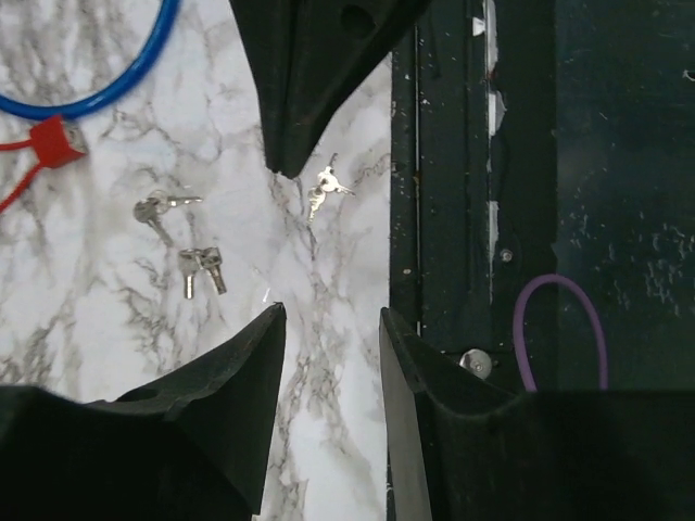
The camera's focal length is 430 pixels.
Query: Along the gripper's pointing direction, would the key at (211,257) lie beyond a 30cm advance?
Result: no
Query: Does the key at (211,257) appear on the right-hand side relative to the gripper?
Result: no
